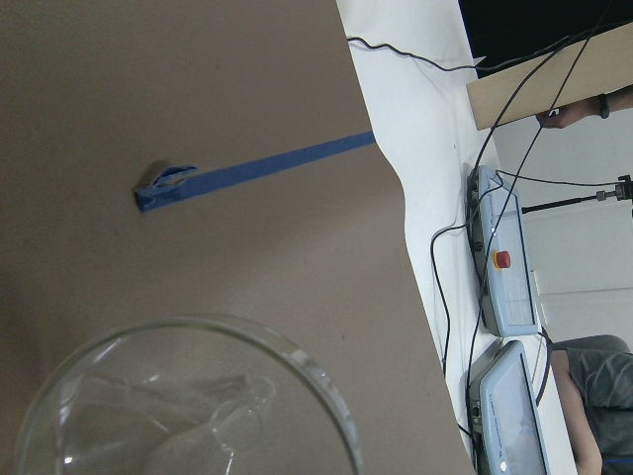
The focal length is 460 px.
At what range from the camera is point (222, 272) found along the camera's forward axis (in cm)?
23.5

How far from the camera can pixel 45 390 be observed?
0.16m

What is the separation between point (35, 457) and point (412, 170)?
23.16 inches

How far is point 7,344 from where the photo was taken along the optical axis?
158 mm

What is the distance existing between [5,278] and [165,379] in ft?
0.26

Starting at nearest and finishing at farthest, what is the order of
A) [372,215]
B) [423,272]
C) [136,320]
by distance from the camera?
[136,320], [372,215], [423,272]

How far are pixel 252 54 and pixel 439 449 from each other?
1.097 ft

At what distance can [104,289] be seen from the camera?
187mm

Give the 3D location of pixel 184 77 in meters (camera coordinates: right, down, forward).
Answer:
(-0.068, -0.083, 0.235)

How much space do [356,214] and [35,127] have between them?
21.3cm

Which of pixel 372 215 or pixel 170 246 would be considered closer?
pixel 170 246

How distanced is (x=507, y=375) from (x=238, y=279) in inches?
25.54

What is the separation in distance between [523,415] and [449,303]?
0.882 ft

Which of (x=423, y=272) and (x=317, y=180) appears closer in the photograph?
(x=317, y=180)

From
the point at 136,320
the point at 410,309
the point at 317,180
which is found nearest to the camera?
the point at 136,320

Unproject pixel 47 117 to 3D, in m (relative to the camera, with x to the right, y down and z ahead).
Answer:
(-0.106, -0.048, 0.180)

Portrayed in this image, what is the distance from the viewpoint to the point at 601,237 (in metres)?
2.13

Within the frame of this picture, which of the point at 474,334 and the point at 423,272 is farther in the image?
the point at 474,334

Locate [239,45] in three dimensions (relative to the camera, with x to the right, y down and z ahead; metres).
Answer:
(-0.045, -0.115, 0.271)

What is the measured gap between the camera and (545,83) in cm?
82.7

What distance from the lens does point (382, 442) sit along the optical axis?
0.32 m

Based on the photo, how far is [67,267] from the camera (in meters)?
0.18

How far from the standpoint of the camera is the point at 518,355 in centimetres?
79.7
